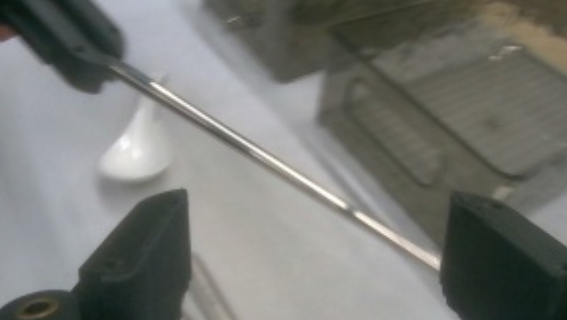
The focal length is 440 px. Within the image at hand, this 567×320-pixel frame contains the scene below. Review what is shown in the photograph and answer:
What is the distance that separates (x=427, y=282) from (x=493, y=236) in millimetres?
189

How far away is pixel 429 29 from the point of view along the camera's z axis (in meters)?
0.35

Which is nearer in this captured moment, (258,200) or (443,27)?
(258,200)

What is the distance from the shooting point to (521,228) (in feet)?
0.26

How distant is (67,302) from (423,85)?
0.37 meters

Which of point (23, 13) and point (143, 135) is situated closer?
point (23, 13)

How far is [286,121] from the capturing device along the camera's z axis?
340 mm

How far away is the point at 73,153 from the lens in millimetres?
297

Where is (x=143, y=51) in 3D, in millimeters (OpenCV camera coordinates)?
(-121, -94, 384)

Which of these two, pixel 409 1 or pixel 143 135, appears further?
pixel 409 1

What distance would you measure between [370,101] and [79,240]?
0.20 metres

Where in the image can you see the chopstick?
[274,162]

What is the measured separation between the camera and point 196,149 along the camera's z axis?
310 mm

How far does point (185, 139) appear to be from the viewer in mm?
316

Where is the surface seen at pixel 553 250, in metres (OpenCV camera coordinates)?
(0.045, 0.015, 0.072)

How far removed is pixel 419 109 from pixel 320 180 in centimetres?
8.7

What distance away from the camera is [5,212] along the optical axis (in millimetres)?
259

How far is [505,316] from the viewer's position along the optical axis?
7.6 cm
